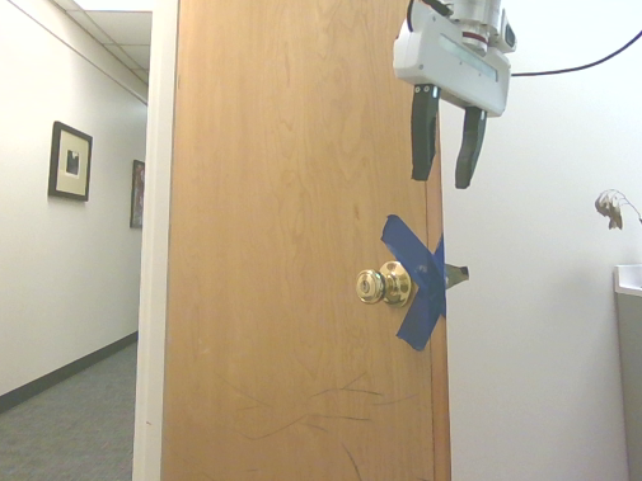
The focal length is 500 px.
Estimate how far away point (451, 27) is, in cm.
54.5
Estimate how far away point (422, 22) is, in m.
0.51
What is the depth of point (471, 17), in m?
0.55
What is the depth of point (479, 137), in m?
0.61
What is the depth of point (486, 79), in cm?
60.3
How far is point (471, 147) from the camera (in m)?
0.60
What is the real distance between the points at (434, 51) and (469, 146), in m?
0.14
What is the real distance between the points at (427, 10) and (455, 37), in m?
0.06
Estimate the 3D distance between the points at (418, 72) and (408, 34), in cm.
4.1
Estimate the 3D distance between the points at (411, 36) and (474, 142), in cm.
16.4
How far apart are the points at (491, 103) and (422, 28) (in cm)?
15.9
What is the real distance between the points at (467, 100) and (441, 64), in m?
0.10
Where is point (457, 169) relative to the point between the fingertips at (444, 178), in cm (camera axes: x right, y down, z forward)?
2.3, -1.1, 3.6
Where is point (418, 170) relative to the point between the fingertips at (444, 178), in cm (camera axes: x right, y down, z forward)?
-3.4, -0.8, -3.2
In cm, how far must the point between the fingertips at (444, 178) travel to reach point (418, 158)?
5.2
